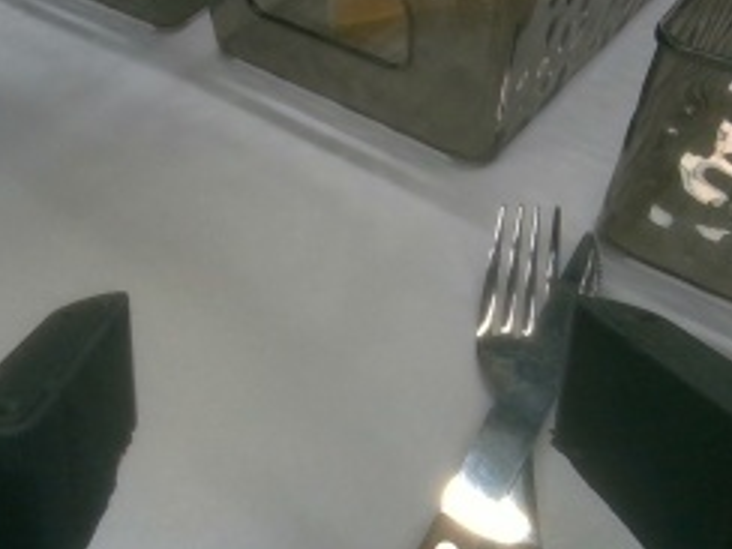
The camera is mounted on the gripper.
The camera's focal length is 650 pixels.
### Please tell me the depth of the wooden-handled fork seen at (520, 289) as seen from the camera. (Unit: millimeters)
222 millimeters, roughly.

### Please tell me the depth of pixel (403, 427) as seen from the camera. (Unit: millimeters)
191 millimeters, roughly.

### Please tell me the depth of the knife seen at (499, 454) as seen from the camera. (Unit: millimeters)
179 millimeters, roughly.

### Please tell me the depth of pixel (469, 133) as seen from the camera. (Unit: millimeters)
246 millimeters, roughly.

